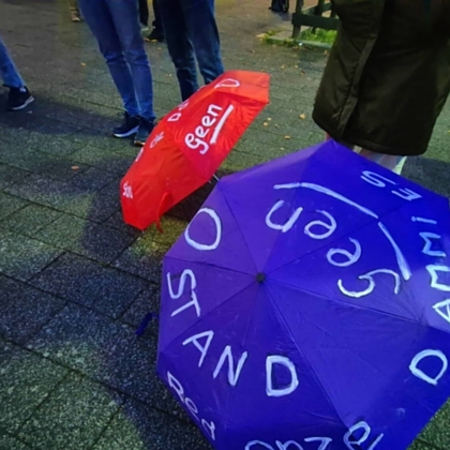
### Which is more close to camera, the red umbrella at x=191, y=145 or the umbrella rib at x=377, y=311?
It looks like the umbrella rib is nearer.

